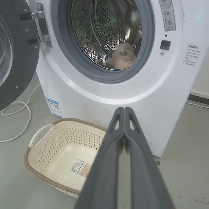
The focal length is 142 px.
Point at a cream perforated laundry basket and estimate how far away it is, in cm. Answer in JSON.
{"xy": [63, 156], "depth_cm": 62.4}
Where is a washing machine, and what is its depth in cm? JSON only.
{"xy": [121, 95], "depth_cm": 51.9}
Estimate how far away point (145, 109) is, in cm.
48.8
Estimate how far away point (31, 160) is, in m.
0.480
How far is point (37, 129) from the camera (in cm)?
73.8
